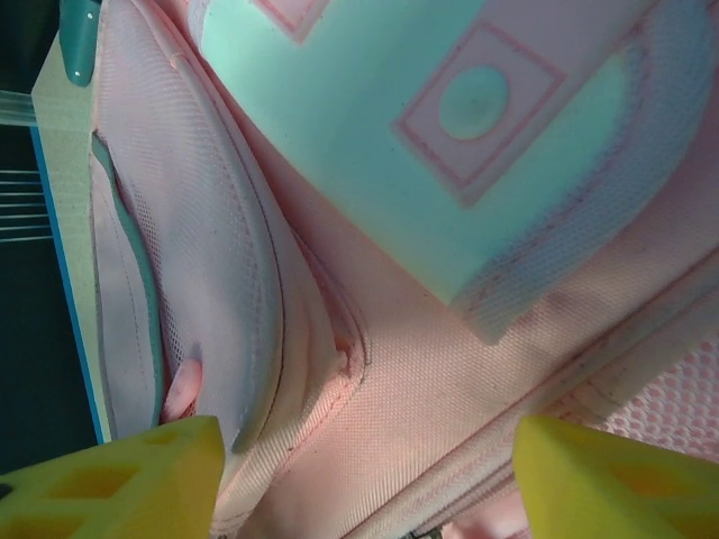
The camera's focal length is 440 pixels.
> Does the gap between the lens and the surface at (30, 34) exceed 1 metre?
No.
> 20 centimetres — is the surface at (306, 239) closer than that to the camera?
Yes.
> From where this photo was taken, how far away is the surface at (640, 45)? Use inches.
2.5 inches.
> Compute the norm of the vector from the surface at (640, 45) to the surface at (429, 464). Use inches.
3.8 inches.
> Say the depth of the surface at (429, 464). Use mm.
109 millimetres.
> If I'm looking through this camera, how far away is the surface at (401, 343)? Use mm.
105 millimetres.
